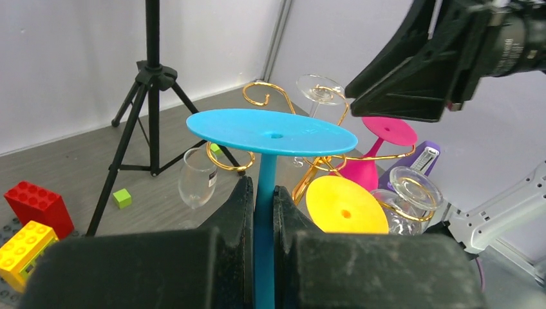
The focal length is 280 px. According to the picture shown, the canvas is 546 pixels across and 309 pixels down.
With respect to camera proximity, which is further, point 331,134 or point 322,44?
point 322,44

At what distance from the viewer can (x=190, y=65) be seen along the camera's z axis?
800 millimetres

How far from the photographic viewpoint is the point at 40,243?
0.371 metres

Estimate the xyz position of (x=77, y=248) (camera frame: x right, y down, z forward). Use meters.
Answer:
(-0.023, 0.011, 0.033)

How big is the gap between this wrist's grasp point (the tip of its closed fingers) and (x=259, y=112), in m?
0.042

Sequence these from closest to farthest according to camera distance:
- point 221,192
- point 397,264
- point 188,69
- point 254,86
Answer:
point 397,264 → point 221,192 → point 188,69 → point 254,86

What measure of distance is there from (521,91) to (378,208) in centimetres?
64.8

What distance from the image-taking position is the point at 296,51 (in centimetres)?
98.0

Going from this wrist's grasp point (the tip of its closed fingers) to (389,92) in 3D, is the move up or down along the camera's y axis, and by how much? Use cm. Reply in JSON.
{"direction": "up", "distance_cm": 7.6}

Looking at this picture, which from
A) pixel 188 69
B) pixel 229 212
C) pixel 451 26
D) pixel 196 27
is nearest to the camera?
pixel 229 212

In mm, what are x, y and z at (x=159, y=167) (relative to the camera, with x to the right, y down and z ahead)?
(-263, 27, 644)

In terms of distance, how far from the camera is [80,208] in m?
0.522

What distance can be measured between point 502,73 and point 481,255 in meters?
0.679

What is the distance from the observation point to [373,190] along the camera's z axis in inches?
11.95

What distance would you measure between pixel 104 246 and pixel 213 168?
1.236ft

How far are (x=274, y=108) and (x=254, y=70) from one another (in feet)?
0.634

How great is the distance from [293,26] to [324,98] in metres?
0.686

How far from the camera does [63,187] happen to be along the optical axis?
0.544m

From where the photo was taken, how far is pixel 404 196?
0.264 metres

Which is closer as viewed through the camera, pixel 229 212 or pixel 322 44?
pixel 229 212

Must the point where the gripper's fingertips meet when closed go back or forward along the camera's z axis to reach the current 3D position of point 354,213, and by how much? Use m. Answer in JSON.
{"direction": "forward", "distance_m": 0.085}

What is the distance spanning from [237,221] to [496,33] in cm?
23.9

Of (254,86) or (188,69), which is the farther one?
(254,86)

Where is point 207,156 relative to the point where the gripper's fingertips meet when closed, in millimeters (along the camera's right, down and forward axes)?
(-95, -17, 270)

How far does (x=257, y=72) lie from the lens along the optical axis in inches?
41.69

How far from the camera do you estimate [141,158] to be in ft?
2.123

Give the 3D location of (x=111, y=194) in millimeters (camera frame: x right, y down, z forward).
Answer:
(-327, 80, 560)
